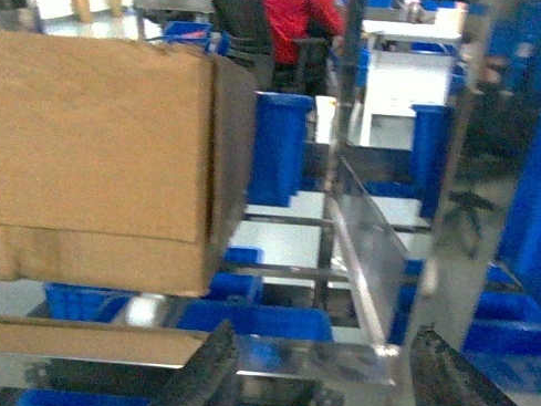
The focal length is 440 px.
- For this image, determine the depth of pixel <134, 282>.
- 36.0 cm
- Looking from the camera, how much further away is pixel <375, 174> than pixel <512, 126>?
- 67.0 cm
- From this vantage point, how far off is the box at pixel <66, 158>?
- 33.3 cm
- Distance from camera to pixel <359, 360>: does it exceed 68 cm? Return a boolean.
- false
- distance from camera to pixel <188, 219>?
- 33.9 cm
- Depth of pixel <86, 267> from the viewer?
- 35.7 cm
